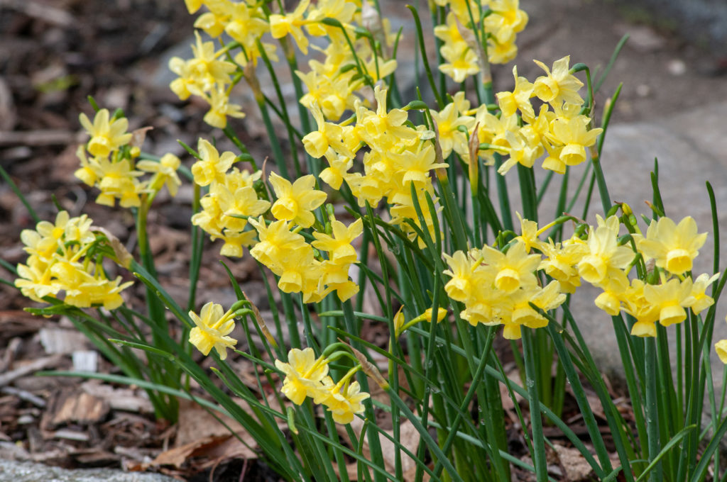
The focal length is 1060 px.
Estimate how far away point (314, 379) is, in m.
0.617
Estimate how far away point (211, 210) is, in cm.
70.5
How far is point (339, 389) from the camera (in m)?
0.628
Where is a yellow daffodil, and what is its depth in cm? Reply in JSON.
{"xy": [672, 244], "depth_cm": 58.3}
